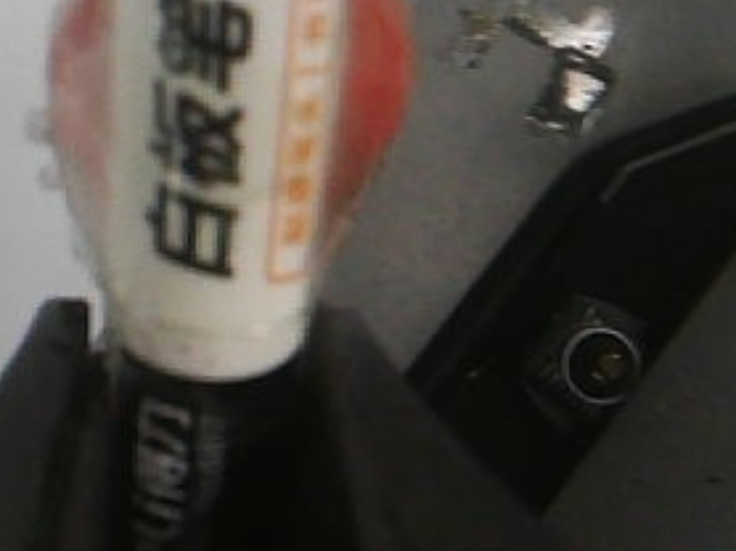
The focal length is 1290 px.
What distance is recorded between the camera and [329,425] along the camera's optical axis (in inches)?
3.93

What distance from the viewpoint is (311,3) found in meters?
0.08

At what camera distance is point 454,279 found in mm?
1084

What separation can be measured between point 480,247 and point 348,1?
100.2 centimetres

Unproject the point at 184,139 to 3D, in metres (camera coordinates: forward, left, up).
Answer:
(0.088, 0.012, 0.009)

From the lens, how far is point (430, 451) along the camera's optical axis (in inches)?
3.86

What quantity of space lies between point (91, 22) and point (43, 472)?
0.03 meters

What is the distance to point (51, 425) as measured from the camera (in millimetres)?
96

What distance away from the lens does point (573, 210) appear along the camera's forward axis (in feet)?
3.37

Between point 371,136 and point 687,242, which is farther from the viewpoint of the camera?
point 687,242

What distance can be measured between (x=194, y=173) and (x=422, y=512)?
0.088 feet

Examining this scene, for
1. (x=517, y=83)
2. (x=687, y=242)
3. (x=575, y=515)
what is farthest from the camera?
(x=517, y=83)

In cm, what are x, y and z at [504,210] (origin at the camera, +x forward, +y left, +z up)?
(109.0, -11.1, 5.4)

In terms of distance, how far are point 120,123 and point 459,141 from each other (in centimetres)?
100.2

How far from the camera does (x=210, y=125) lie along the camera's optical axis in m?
0.09

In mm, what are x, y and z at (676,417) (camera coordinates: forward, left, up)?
(833, -183, -82)

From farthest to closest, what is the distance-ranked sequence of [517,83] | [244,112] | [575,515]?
[517,83]
[575,515]
[244,112]

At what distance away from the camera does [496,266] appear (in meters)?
1.06

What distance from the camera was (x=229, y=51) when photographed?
0.276ft

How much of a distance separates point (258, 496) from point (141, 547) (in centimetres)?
1.0

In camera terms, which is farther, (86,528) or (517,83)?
(517,83)

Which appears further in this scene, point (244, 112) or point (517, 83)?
point (517, 83)
